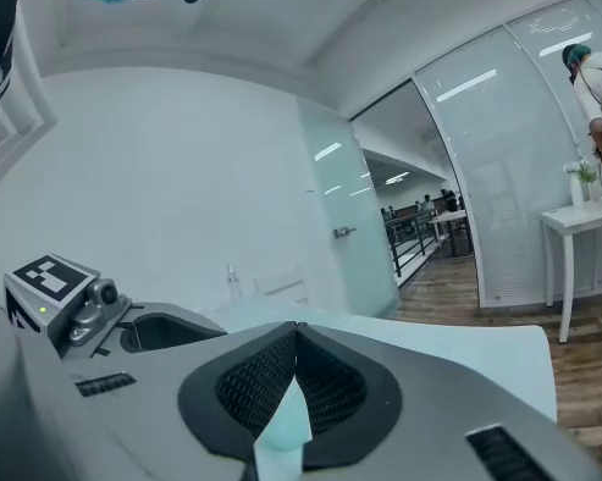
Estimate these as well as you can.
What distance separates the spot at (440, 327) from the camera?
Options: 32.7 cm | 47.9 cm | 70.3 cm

32.7 cm

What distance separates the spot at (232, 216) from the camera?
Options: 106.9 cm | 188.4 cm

106.9 cm

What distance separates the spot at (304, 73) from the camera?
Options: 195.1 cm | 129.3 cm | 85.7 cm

195.1 cm

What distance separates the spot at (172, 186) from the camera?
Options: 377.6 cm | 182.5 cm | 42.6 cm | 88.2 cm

88.2 cm

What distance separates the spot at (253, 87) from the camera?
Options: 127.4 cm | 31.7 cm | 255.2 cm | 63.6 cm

127.4 cm

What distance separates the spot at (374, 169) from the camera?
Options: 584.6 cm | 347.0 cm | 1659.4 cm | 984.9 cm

347.0 cm

